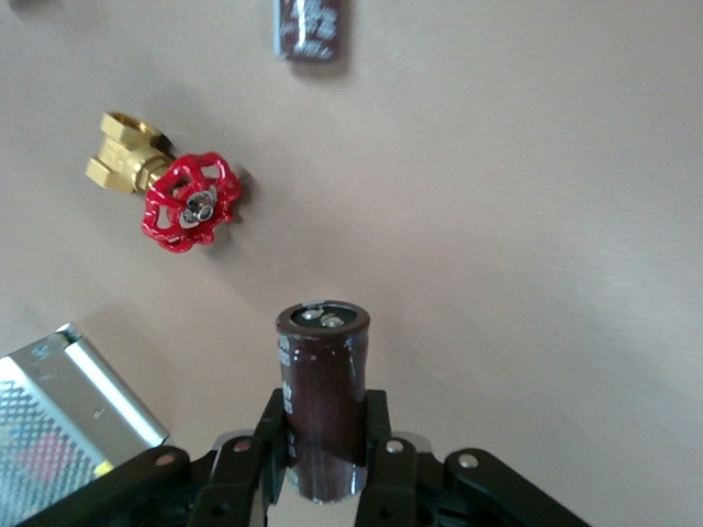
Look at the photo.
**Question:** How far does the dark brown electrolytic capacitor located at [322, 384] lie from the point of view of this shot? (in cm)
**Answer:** 12.9 centimetres

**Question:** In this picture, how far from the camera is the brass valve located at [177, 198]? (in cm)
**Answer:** 18.5 centimetres

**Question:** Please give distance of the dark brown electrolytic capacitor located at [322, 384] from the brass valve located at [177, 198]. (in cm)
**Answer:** 11.0 centimetres

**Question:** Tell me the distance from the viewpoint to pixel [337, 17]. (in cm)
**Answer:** 17.8 centimetres

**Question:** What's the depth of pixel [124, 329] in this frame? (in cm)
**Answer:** 26.0 centimetres

